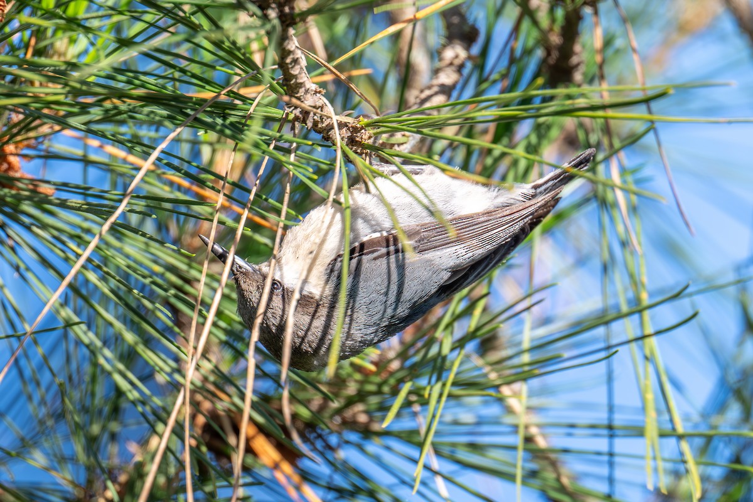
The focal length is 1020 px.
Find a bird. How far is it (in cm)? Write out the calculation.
Pixel: (389, 256)
Edges: (245, 320), (594, 154)
Apparent size = √((594 − 245)² + (320 − 154)²) = 386 px
True size ≈ 9.8 cm
Distance = focal length × true size ÷ apparent size = 1020 × 9.8 ÷ 386 = 25.9 cm
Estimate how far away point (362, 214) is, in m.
0.259
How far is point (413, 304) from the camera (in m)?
0.256
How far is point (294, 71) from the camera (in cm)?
19.8
